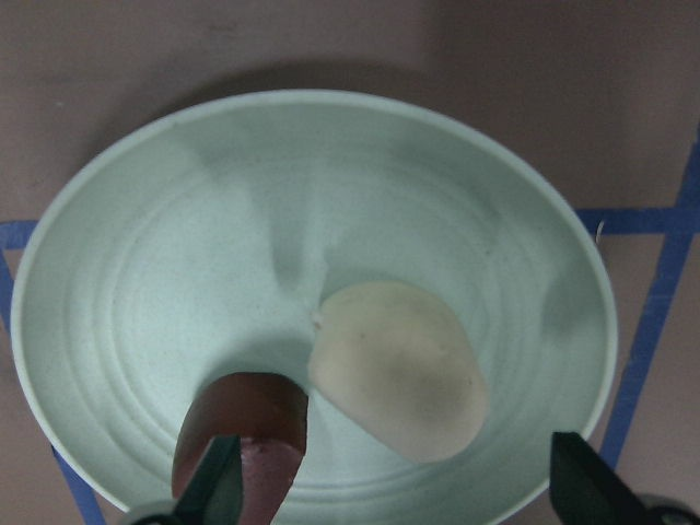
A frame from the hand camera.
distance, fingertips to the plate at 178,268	9.2 cm
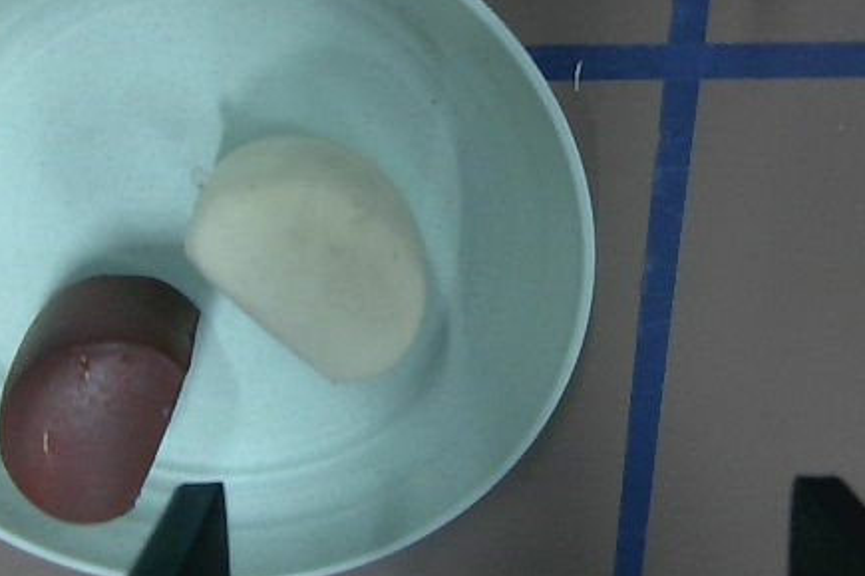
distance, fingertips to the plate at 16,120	15.6 cm
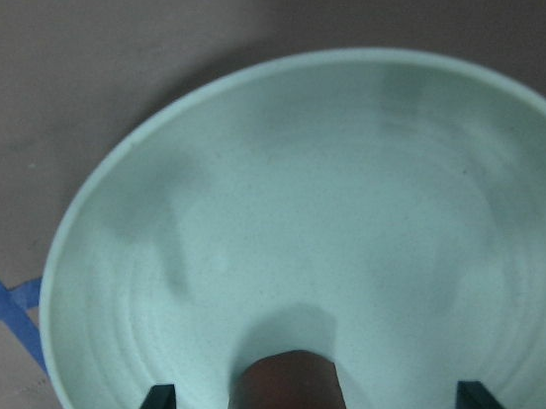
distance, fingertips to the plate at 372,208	6.8 cm
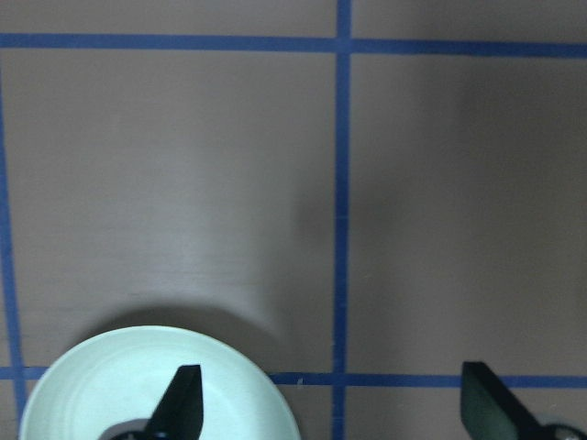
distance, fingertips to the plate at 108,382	20.7 cm
